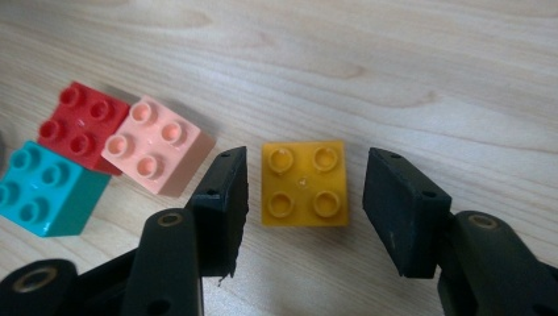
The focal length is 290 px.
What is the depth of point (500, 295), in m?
0.048
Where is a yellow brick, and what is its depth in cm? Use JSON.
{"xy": [303, 182], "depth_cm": 11.8}
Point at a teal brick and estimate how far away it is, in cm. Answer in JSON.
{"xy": [41, 188], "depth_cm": 11.8}
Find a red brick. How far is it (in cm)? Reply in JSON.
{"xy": [80, 121], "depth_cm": 12.2}
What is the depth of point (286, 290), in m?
0.116
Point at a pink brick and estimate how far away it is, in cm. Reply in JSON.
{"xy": [157, 144], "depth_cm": 11.6}
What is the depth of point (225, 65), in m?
0.142
